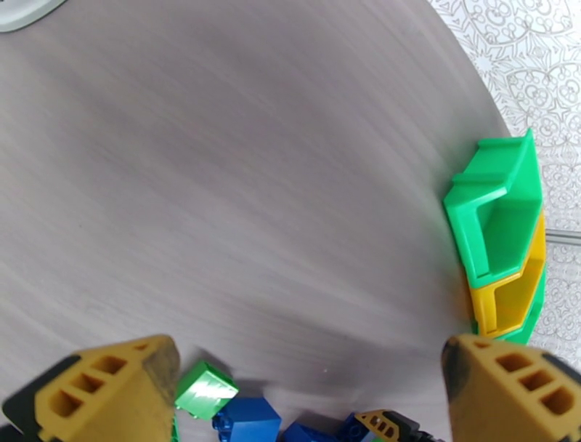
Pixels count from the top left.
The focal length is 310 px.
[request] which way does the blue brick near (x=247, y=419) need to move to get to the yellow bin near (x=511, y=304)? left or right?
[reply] right
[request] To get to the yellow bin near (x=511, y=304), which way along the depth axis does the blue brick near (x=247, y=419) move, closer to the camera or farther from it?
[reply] farther
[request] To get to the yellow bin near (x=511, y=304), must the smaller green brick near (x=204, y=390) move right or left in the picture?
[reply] right
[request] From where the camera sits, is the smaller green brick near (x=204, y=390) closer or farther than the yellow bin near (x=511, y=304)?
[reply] closer
